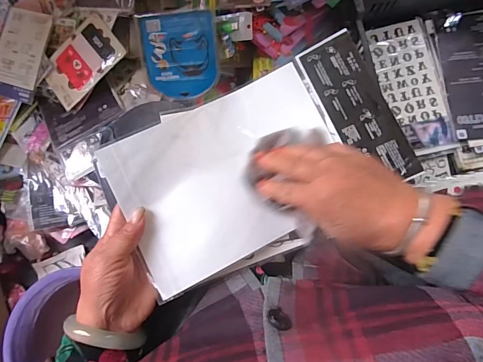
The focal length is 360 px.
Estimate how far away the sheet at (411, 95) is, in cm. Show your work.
Edges: (397, 23), (429, 154)
Real span ≈ 28.3 cm
Span in pixels = √((429 − 397)² + (154 − 23)²) = 135 px
Depth = focal length × real span ÷ span in pixels = 360 × 28.3 ÷ 135 = 75.5 cm
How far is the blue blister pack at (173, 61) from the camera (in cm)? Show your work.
Edges: (178, 11), (177, 100)
Real span ≈ 18.0 cm
Span in pixels = √((178 − 177)² + (100 − 11)²) = 89 px
Depth = focal length × real span ÷ span in pixels = 360 × 18.0 ÷ 89 = 72.8 cm
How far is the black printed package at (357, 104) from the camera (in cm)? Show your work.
Edges: (328, 37), (407, 178)
Real span ≈ 16.2 cm
Span in pixels = √((407 − 328)² + (178 − 37)²) = 162 px
Depth = focal length × real span ÷ span in pixels = 360 × 16.2 ÷ 162 = 36.0 cm
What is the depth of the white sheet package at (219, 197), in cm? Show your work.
Edges: (124, 216), (326, 123)
Real span ≈ 22.1 cm
Span in pixels = √((326 − 124)² + (216 − 123)²) = 222 px
Depth = focal length × real span ÷ span in pixels = 360 × 22.1 ÷ 222 = 35.8 cm
